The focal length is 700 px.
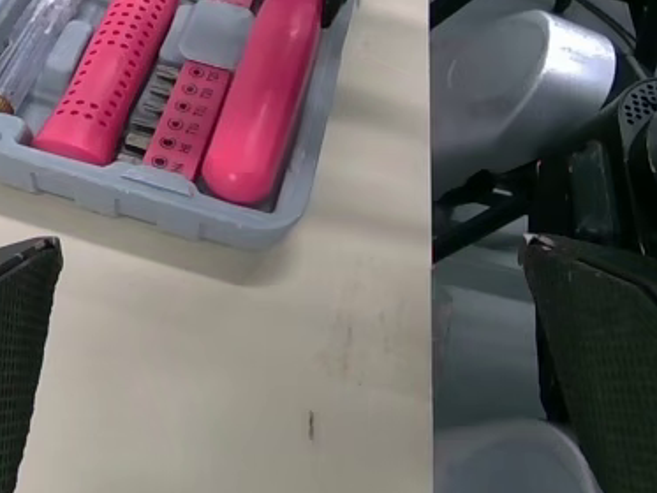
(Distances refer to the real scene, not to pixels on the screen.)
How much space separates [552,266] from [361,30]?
187mm

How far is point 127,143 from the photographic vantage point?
20.1cm

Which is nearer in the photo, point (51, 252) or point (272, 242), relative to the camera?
point (51, 252)

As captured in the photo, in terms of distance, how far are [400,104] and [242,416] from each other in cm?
12.5

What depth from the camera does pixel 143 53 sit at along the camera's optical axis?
0.220m

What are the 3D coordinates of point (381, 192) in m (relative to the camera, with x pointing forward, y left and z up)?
(0.226, -0.016, 0.018)

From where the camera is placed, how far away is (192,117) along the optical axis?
0.207 metres

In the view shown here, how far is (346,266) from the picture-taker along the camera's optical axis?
210 mm

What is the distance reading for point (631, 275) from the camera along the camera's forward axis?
0.269 ft

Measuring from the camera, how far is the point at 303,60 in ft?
0.701

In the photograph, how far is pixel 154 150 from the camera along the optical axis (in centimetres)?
19.8

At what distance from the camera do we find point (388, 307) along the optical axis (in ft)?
0.681

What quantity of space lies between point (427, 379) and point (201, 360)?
6.3cm

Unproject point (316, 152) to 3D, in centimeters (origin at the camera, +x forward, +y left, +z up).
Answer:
(21.3, 0.4, 2.9)

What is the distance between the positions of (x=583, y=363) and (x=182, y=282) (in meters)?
0.127

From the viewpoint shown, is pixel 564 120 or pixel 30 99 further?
pixel 564 120

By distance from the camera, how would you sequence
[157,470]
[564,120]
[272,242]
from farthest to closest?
[564,120]
[272,242]
[157,470]

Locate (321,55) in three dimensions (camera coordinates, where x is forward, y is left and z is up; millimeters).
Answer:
(233, 3, 65)

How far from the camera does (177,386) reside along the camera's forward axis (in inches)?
7.13

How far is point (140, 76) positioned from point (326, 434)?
125mm

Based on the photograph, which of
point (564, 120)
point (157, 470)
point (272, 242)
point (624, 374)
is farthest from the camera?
point (564, 120)

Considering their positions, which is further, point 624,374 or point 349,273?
point 349,273

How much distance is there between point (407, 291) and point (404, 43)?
0.346 feet
